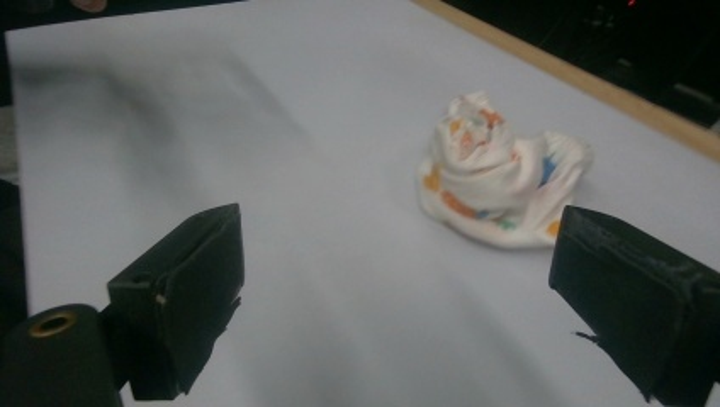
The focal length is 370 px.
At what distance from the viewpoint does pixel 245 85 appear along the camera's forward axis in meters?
0.36

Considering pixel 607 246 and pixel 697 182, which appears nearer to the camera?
pixel 607 246

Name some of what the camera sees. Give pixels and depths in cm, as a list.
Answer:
- cloth (496, 175): 22.5 cm

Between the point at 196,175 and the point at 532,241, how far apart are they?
0.24m

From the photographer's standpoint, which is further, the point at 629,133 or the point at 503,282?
the point at 629,133

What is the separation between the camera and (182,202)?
0.25 meters

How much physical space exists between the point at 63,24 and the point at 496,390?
1.886 ft

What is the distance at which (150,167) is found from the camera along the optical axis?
0.904ft

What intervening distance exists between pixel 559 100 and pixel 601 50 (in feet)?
5.40

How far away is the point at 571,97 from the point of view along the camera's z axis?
392 mm

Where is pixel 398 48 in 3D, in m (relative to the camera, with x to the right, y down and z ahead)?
(0.047, -0.187, 0.446)

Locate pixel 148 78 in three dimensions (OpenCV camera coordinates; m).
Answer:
(-0.207, -0.122, 0.361)

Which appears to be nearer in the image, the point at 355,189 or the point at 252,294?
the point at 252,294

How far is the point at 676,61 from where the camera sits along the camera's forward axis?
1.66 meters

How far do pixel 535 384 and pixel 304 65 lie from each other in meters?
0.35

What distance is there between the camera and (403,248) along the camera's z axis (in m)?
0.24

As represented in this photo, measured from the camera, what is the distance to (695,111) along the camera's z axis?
1657 millimetres

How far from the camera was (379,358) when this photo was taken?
7.43 inches
